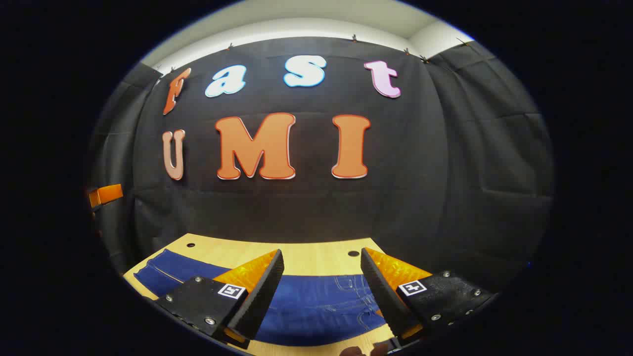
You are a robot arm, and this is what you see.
(1) depth of the light wooden table at pixel x=307, y=257
I need it in cm.
Solution: 57.1cm from the camera.
(2) Please determine whether point x=444, y=175 is closer to the camera than point x=250, y=264. Reply YES or NO.
Solution: NO.
(3) From point x=359, y=82, how far is the light wooden table at pixel x=307, y=257? I need it in cm.
Solution: Roughly 90.6cm in a straight line.
